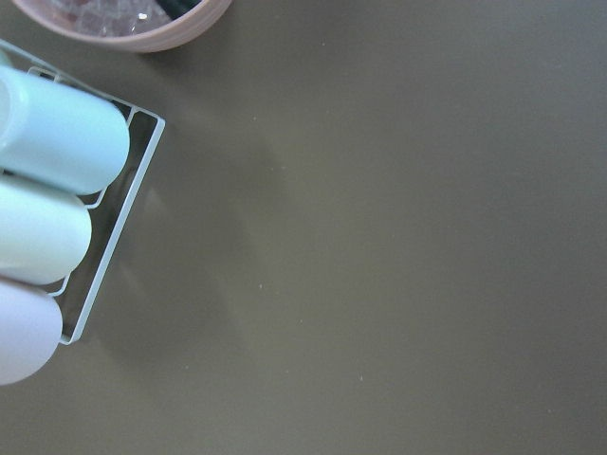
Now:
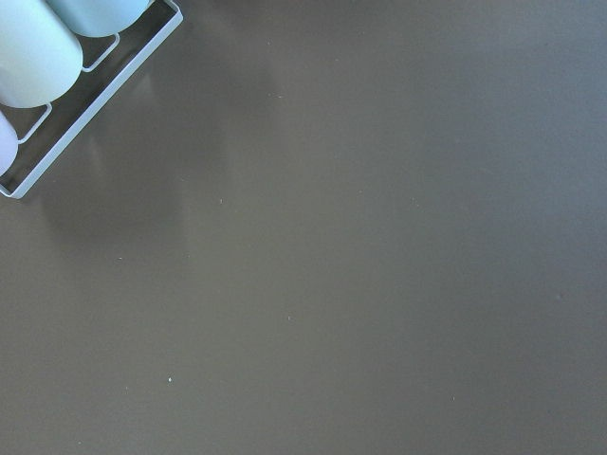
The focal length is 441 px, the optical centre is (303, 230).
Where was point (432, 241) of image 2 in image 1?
[479, 262]
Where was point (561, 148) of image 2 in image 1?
[589, 123]
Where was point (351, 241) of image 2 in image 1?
[396, 287]
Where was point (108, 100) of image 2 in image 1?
[125, 224]
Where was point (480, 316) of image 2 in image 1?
[549, 322]
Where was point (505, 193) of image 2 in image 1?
[542, 190]
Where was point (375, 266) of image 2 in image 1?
[428, 305]
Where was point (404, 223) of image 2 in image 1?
[444, 253]
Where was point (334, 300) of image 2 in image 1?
[397, 348]
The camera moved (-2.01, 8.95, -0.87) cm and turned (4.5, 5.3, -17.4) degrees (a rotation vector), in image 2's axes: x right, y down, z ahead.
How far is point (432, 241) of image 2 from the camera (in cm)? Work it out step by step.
Same point in image 1: (479, 262)
Lens distortion: small
With the camera's turn undone = (479, 262) rotated by (-4.5, -5.3, 17.4) degrees = (414, 340)
Parallax in y = 340 - 241 = 99 px
Pixels from centre = 340 - 230 = 110 px
Depth = (focal length * move down - pixels from centre * move ahead) / parallax = (441 * 8.95 - 110 * (-0.87)) / 99 = (3946.95 - (-95.7)) / 99 = 4042.65 / 99 = 40.8 cm
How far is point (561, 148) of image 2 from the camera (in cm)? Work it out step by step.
Same point in image 1: (589, 123)
Lens distortion: small
With the camera's turn undone = (589, 123) rotated by (-4.5, -5.3, 17.4) degrees = (545, 242)
Parallax in y = 242 - 148 = 94 px
Pixels from centre = 242 - 230 = 12 px
Depth = (focal length * move down - pixels from centre * move ahead) / parallax = (441 * 8.95 - 12 * (-0.87)) / 94 = (3946.95 - (-10.44)) / 94 = 3957.39 / 94 = 42.1 cm
